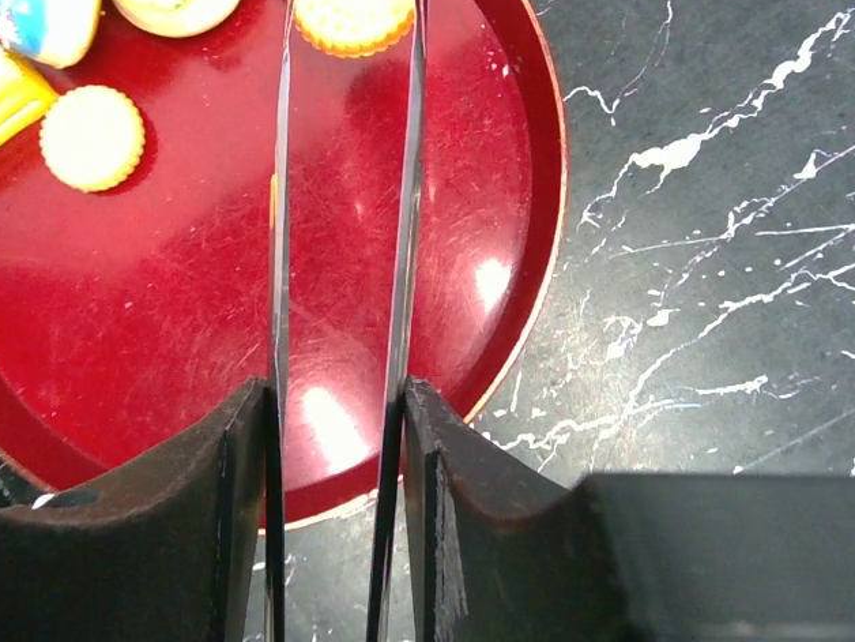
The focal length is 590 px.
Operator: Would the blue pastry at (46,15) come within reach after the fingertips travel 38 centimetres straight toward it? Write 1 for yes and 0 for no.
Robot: 1
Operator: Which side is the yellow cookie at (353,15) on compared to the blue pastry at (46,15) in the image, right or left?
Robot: right
